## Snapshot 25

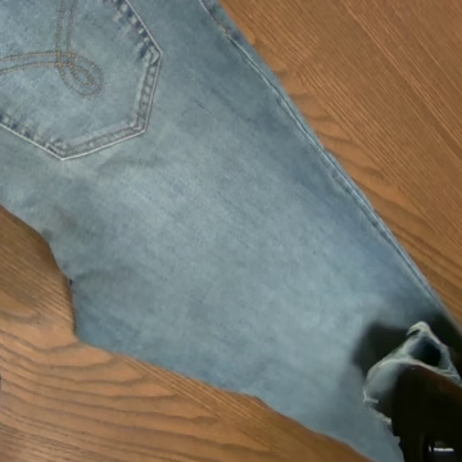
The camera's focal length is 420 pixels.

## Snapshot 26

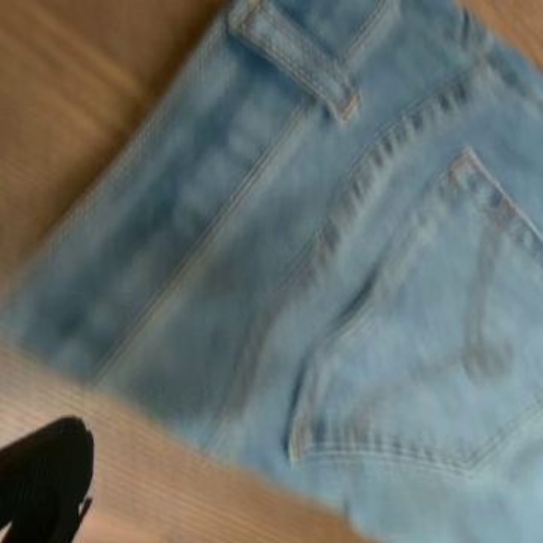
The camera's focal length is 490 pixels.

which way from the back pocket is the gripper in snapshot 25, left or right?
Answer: right
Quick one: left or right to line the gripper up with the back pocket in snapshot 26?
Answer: right
